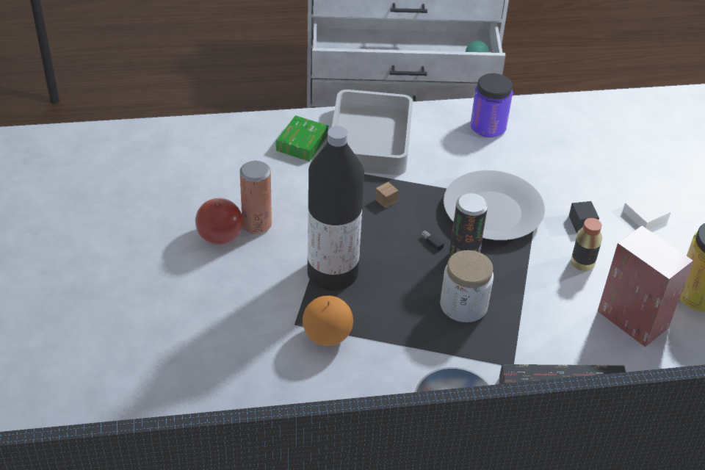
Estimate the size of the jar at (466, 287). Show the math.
Physical size ~ 11.9 cm
Endpoints: (461, 321), (472, 250)
Apparent size = sqrt((472 - 461)**2 + (321 - 250)**2) = 72 px
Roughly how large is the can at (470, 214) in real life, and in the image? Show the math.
Physical size ~ 9.9 cm
Endpoints: (465, 250), (473, 194)
Apparent size = sqrt((473 - 465)**2 + (250 - 194)**2) = 57 px
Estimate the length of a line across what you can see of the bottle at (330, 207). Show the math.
Physical size ~ 8.6 cm
Endpoints: (308, 207), (361, 209)
Apparent size = sqrt((361 - 308)**2 + (209 - 207)**2) = 53 px
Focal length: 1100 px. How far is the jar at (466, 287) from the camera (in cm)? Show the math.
Distance from the camera = focal length * physical size / apparent size = 1100 * 11.9 / 72 = 181.8 cm
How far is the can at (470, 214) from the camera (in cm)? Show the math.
Distance from the camera = focal length * physical size / apparent size = 1100 * 9.9 / 57 = 191.1 cm
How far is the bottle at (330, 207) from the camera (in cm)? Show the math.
Distance from the camera = focal length * physical size / apparent size = 1100 * 8.6 / 53 = 178.5 cm
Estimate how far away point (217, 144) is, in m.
2.12
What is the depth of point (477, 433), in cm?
140.7
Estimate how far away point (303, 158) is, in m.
2.10
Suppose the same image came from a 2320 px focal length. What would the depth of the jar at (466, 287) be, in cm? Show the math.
Distance from the camera = focal length * physical size / apparent size = 2320 * 11.9 / 72 = 383.4 cm
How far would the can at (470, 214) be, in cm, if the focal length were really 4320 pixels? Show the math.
Distance from the camera = focal length * physical size / apparent size = 4320 * 9.9 / 57 = 750.3 cm
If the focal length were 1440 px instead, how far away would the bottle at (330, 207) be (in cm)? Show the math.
Distance from the camera = focal length * physical size / apparent size = 1440 * 8.6 / 53 = 233.7 cm
